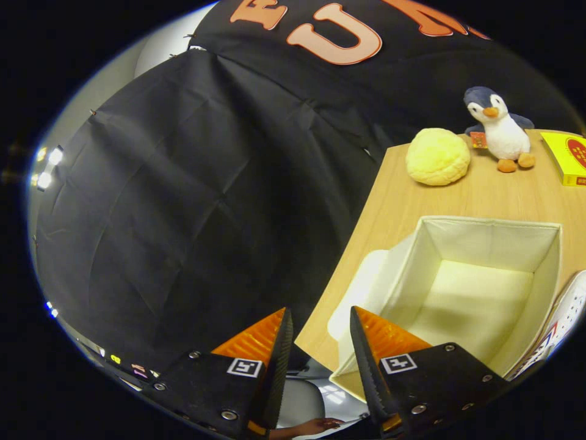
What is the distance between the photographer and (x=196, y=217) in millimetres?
741

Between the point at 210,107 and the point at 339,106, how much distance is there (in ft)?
2.019

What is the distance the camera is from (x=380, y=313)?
197mm

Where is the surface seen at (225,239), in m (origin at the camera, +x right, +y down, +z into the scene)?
(-0.282, 0.091, 0.797)

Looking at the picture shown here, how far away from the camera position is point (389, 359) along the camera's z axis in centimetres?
6.0

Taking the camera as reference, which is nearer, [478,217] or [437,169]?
[478,217]

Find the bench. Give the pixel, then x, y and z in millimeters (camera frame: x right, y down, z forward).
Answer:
(408,201), at (310, -60, 480)

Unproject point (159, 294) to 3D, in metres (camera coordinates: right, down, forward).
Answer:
(-0.558, 0.329, 0.628)

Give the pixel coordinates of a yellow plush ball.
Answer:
(437, 156)

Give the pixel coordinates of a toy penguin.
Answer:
(499,129)

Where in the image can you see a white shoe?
(566,311)

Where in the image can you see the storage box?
(545, 293)

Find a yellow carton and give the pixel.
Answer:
[575, 160]

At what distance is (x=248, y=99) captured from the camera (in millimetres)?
816

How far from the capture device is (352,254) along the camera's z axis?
57.6 centimetres

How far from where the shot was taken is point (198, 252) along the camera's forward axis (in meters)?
0.737

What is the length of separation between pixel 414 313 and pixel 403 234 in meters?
0.261

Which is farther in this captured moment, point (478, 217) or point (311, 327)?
point (311, 327)

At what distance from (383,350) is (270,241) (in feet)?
2.751

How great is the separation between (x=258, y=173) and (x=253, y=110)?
38.4 centimetres

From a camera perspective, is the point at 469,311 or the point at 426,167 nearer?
the point at 469,311

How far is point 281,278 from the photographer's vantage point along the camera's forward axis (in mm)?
911

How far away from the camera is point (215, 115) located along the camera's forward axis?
75.8 cm
